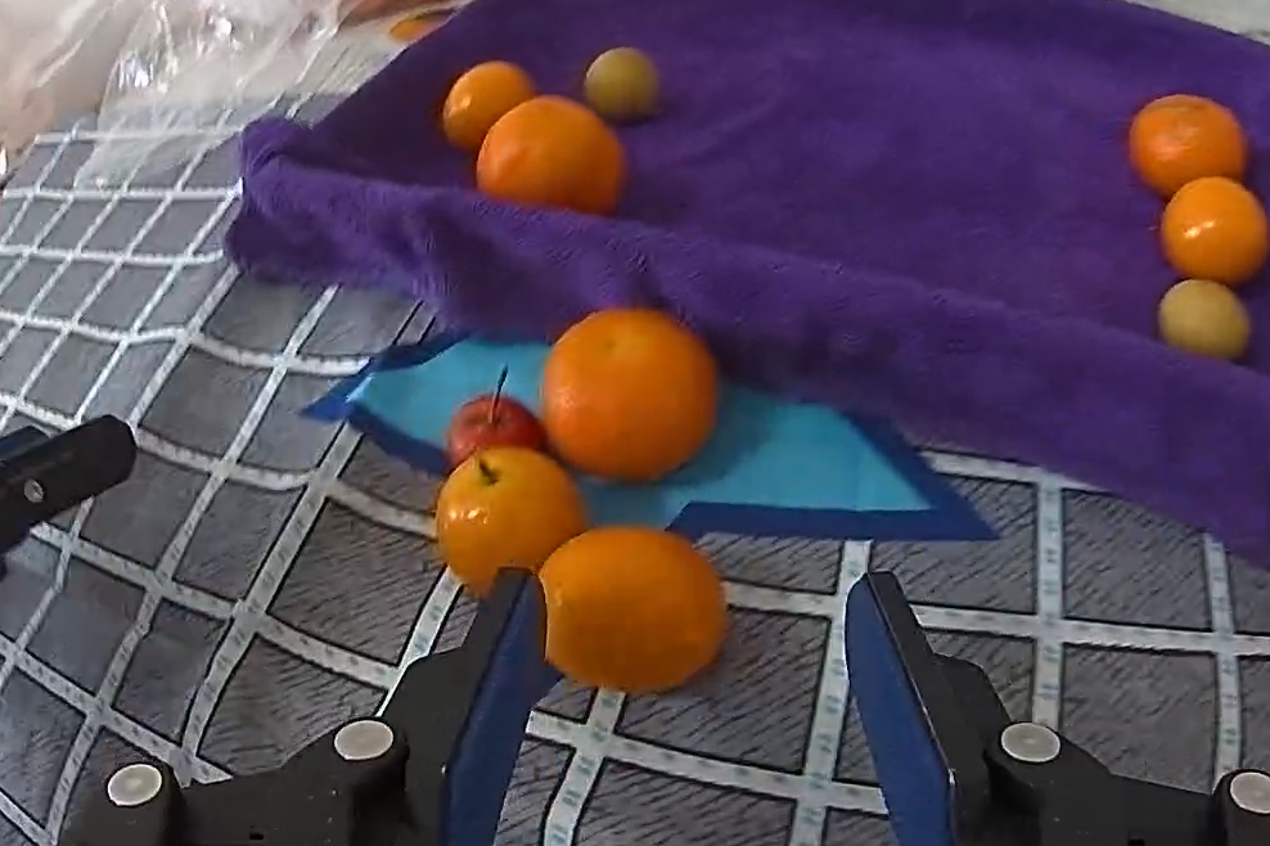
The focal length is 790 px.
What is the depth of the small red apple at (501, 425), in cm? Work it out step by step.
Actual size ≈ 2.1 cm
Opposite edges: (447, 434), (539, 419)
Size in the image = √((539 - 447)² + (434 - 419)²) = 93 px
Distance from the camera = focal length · actual size / size in the image = 790 · 2.1 / 93 = 17.8 cm
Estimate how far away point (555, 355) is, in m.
0.174
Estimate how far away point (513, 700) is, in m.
0.092
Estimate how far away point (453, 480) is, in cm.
15.1
